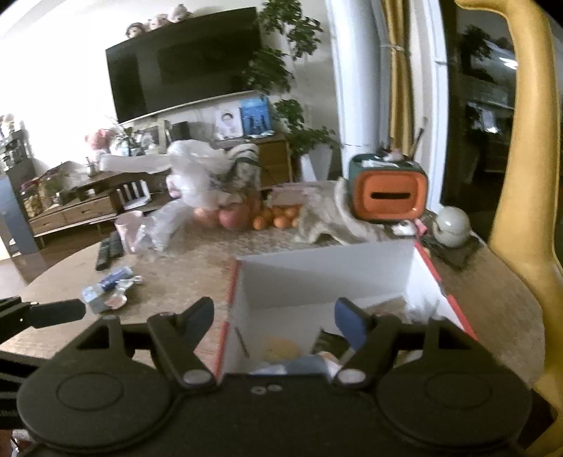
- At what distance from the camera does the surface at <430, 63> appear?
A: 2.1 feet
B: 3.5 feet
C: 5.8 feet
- B: 3.5 feet
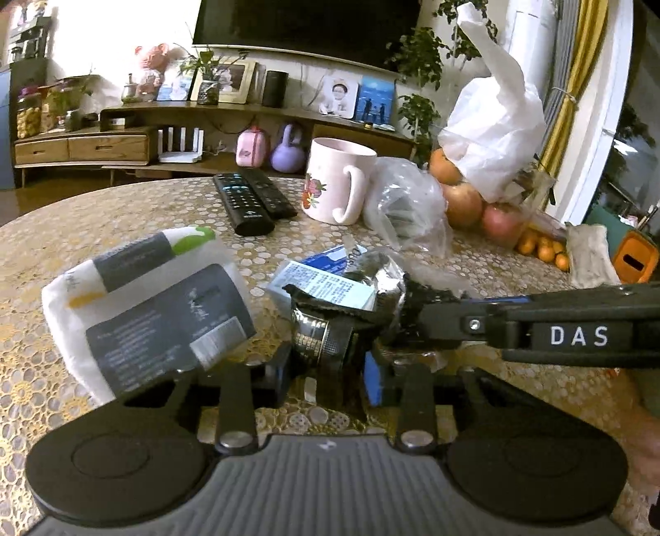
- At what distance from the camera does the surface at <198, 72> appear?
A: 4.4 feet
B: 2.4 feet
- A: 4.4 feet
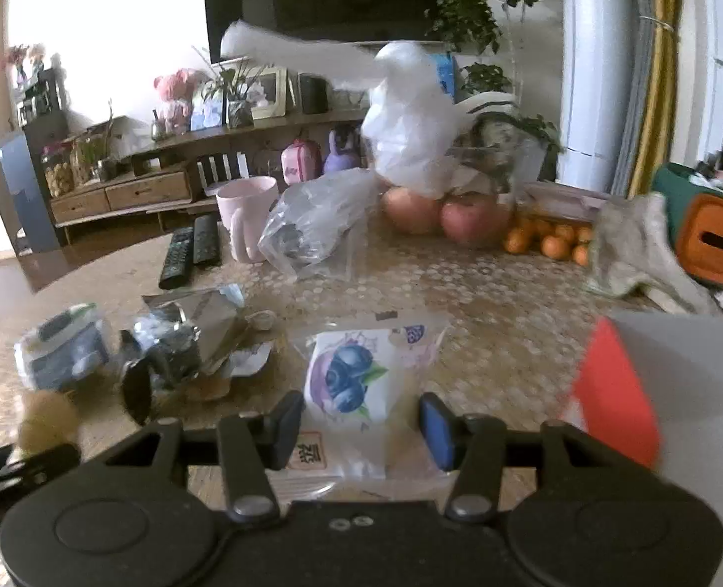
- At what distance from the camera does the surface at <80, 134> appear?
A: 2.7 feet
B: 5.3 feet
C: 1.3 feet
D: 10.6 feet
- B: 5.3 feet
